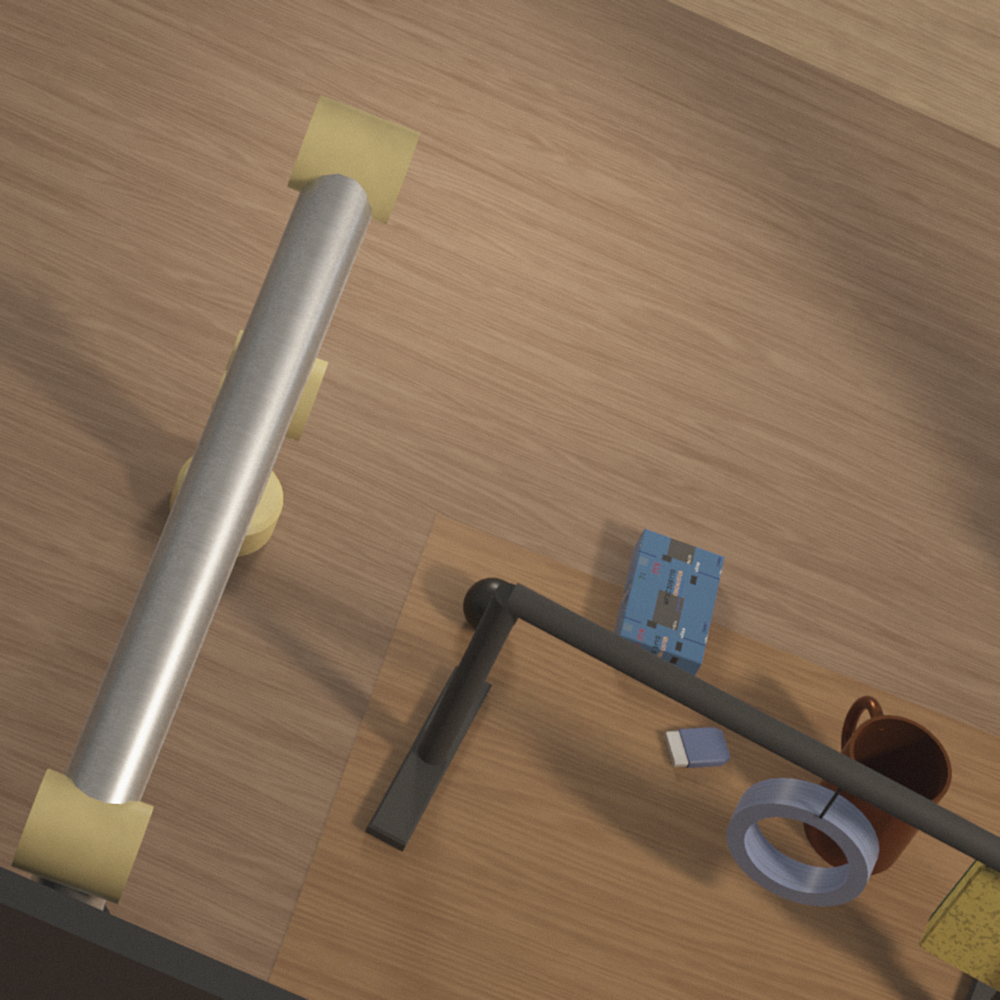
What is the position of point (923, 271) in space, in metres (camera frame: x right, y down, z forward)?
(0.357, -0.193, 2.832)

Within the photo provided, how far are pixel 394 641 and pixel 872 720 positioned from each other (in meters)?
0.351

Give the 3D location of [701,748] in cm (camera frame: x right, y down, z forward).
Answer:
(14.8, 18.2, 245.9)

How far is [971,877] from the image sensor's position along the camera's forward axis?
2249 millimetres

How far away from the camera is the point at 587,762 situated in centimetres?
243.4

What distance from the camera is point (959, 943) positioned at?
2299 millimetres

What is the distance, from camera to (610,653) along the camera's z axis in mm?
2221

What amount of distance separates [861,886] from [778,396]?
1.741 ft

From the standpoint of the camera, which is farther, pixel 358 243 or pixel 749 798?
pixel 749 798

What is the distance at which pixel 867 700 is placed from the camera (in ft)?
8.002

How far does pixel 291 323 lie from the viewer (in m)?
2.013

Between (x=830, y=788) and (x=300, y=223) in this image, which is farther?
(x=830, y=788)

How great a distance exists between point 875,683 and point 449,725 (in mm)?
386

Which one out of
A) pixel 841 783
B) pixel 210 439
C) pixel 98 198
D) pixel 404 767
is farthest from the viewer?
pixel 98 198

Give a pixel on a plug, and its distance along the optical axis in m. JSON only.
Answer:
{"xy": [697, 747], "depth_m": 2.458}

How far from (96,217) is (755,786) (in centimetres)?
71.0

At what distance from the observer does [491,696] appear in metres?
2.444

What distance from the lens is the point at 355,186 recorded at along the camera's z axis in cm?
204.0
